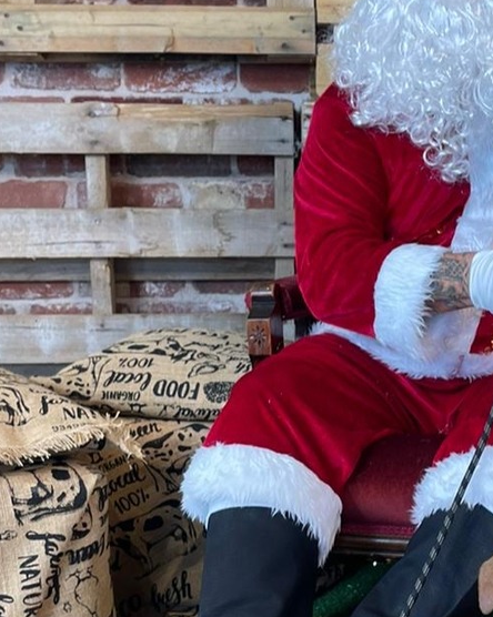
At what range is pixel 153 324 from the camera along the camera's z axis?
305 cm

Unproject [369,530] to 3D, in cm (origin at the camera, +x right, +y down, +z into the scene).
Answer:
(21, 38, 176)

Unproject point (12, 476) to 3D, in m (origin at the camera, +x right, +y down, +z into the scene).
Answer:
(-0.41, 0.30, 1.88)

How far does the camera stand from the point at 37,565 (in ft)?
6.06

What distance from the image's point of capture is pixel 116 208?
9.87ft

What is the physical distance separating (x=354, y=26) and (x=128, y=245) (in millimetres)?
1116

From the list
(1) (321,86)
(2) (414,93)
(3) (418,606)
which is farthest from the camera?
(1) (321,86)

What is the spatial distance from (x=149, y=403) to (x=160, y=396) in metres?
0.03

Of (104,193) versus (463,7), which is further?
(104,193)

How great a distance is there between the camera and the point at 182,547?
2.20 metres

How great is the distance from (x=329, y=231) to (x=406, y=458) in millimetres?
422

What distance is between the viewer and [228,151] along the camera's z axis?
2.95 meters

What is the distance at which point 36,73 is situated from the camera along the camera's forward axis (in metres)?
3.06

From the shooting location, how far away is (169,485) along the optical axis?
86.8 inches

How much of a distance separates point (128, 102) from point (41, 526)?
1.52 metres

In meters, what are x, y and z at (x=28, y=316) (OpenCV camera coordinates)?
(-0.61, 0.03, 3.04)

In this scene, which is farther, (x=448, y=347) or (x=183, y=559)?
(x=183, y=559)

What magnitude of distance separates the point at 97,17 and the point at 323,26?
62 cm

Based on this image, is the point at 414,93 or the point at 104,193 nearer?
the point at 414,93

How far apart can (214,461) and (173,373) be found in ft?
2.22

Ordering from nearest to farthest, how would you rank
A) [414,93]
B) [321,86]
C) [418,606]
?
[418,606] < [414,93] < [321,86]

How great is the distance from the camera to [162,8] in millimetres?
2966

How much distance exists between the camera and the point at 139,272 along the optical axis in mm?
3090
